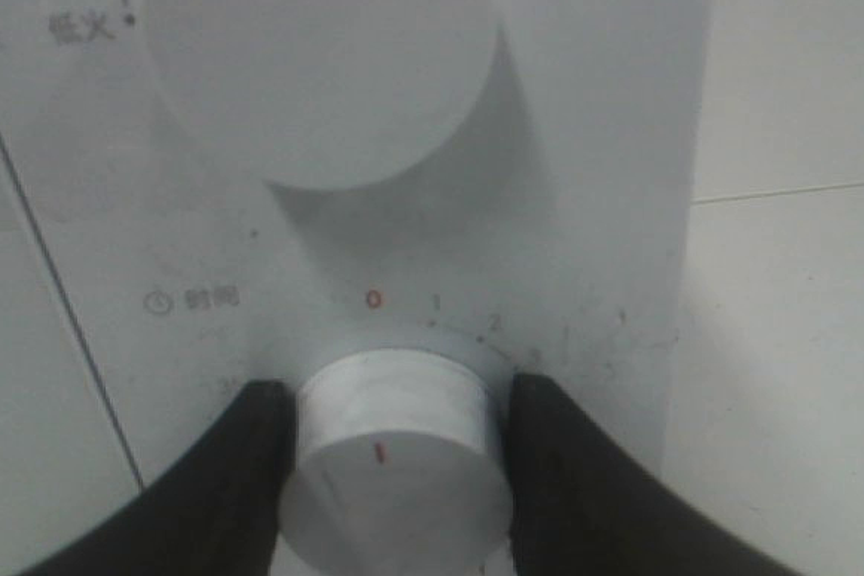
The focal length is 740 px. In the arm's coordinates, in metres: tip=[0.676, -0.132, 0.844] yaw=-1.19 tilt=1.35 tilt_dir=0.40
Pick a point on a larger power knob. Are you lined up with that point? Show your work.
Larger power knob: at (317, 46)
Where the gripper would land, going straight down: (393, 432)
Gap right in the image: about -0.002 m
Gap up in the image: about -0.009 m (measured parallel to the ground, though from here the point appears above the landing spot)
Image right, in the arm's axes = (cos(yaw), sin(yaw)) = (cos(-1.19), sin(-1.19)) = (0.372, -0.928)
Image up, in the arm's axes = (-sin(yaw), cos(yaw)) = (0.928, 0.372)
Move = gap right * image right + gap up * image up = -0.002 * (0.372, -0.928) + (-0.009) * (0.928, 0.372) = (-0.009, -0.001) m
Target = tip + move = (0.676, -0.132) + (-0.009, -0.001) = (0.667, -0.133) m
Distance to move = sqrt((-0.009)^2 + (-0.001)^2) = 0.009 m
Lined up (within 0.02 m)? 0.009 < 0.02, so yes
